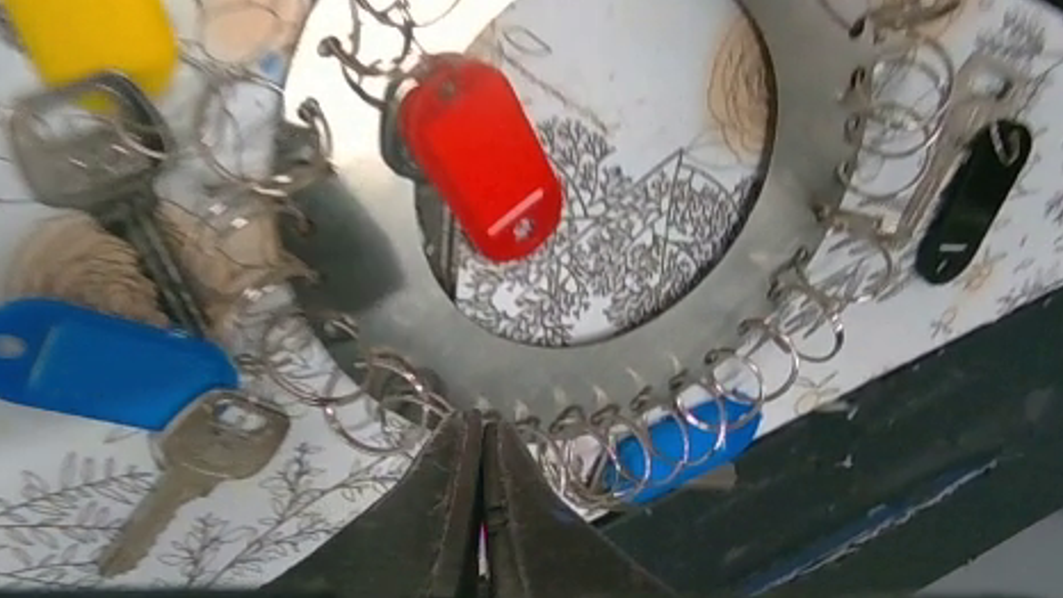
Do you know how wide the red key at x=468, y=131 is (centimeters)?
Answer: 2 cm
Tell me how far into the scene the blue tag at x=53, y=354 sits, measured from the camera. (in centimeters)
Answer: 16 cm
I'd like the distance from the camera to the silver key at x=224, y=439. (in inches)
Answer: 7 in
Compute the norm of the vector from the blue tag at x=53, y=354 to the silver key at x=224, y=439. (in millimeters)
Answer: 40 mm
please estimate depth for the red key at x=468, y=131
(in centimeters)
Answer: 17 cm
